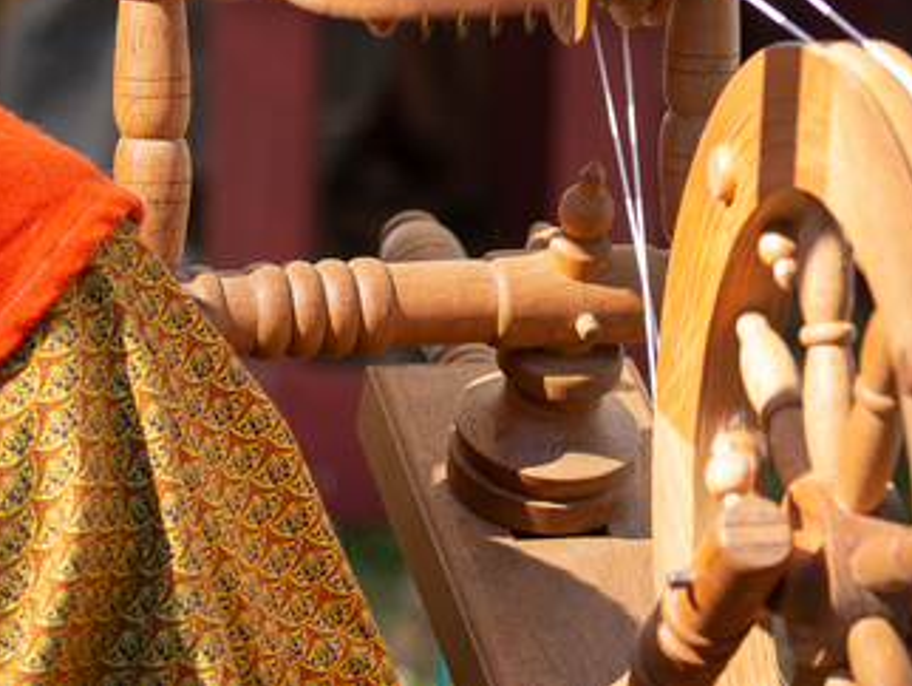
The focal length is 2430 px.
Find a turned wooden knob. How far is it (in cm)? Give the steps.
Location: (545, 443)
Opposite edges: (480, 514), (621, 350)
Span in the image = √((621 − 480)² + (514 − 350)²) = 216 px
Actual span ≈ 11.9 cm
Distance from the camera = focal length × actual span / span in the image = 2430 × 11.9 / 216 = 133.9 cm
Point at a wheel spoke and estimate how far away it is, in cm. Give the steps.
Location: (825, 333)
Opposite edges: (817, 202), (828, 474)
Span in the image = √((828 − 817)² + (474 − 202)²) = 272 px
Actual span ≈ 12.0 cm
Distance from the camera = focal length × actual span / span in the image = 2430 × 12.0 / 272 = 107.2 cm
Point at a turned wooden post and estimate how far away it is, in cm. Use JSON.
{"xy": [154, 15], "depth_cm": 126.1}
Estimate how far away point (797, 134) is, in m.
1.050
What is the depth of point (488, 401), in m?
1.375
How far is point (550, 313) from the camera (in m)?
1.310
